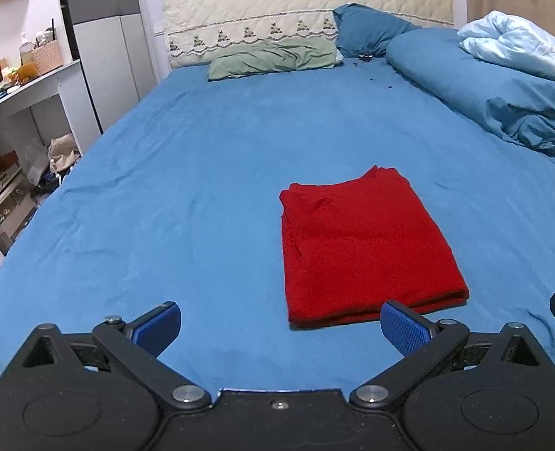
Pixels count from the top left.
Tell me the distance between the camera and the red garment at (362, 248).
It's roughly 458 millimeters from the lens.

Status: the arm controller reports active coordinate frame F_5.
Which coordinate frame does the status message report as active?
F_5

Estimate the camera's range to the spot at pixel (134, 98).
The depth is 1581 millimeters.

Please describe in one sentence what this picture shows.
A black gripper with blue pads is positioned over a bed with a blue sheet, on which a folded red cloth lies, with pillows and bunched bedding toward the headboard.

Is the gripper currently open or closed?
Open

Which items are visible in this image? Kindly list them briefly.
Red folded cloth, blue sheet, pillows, bunched bedding, headboard, cabinet, white desk, gripper

